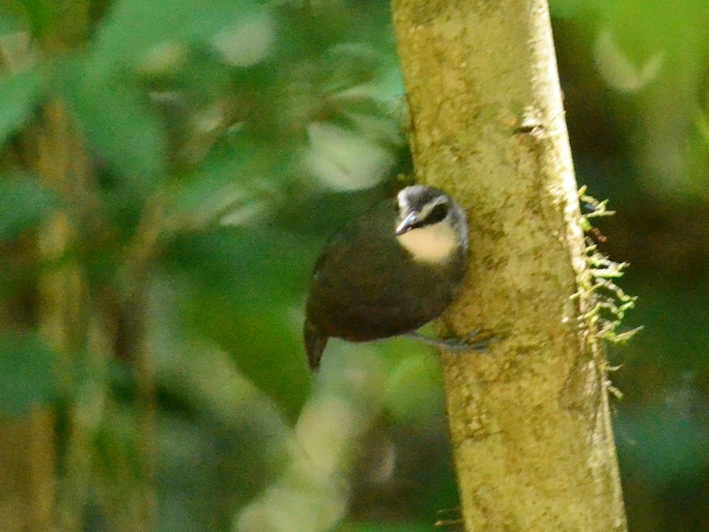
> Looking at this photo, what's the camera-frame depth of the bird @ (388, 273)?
0.937 m.
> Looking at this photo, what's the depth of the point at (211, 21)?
0.975 m.
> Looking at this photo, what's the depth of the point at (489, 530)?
0.863 m.
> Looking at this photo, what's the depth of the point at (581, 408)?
0.859 m.
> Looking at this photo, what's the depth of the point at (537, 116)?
0.862 m.
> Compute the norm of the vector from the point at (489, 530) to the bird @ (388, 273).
0.154 m.
